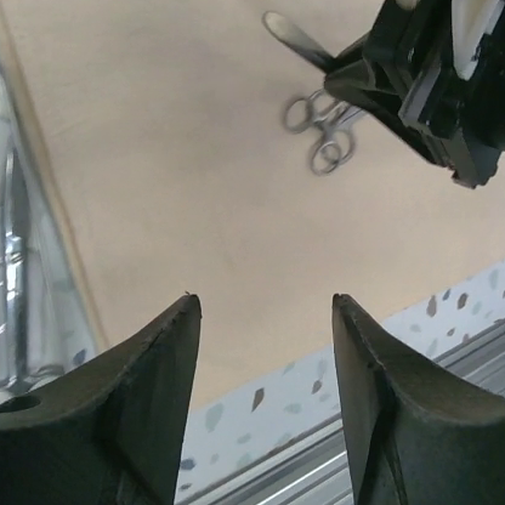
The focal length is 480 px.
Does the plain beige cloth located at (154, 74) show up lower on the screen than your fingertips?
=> No.
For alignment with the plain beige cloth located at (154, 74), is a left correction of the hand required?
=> Yes.
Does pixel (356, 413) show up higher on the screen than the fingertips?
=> No.
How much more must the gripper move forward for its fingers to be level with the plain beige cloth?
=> 15.1 centimeters.
